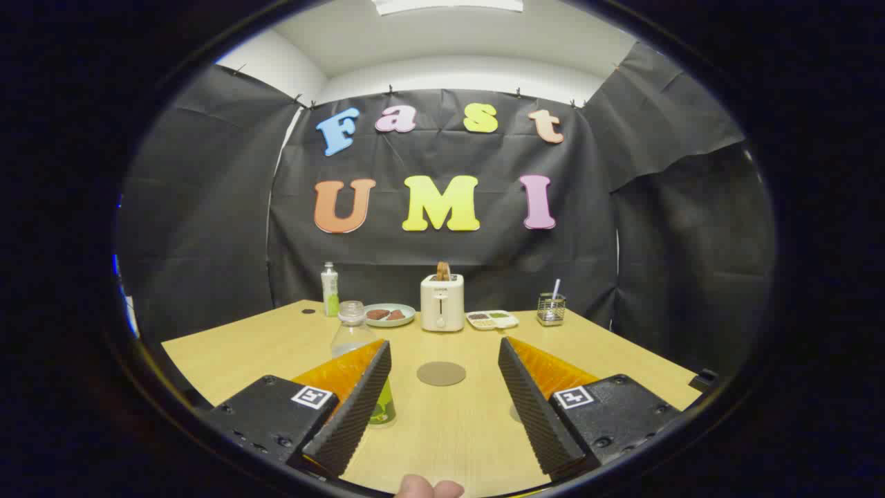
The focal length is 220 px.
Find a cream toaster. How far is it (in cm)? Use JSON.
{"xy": [442, 302], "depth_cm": 60.9}
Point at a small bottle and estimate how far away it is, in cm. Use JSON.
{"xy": [329, 289], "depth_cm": 66.5}
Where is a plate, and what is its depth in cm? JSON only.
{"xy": [389, 315], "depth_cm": 73.9}
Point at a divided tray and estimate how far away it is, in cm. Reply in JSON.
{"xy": [491, 319], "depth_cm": 67.8}
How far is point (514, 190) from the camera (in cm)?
96.9
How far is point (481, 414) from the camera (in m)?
0.232
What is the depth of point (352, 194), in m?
0.957
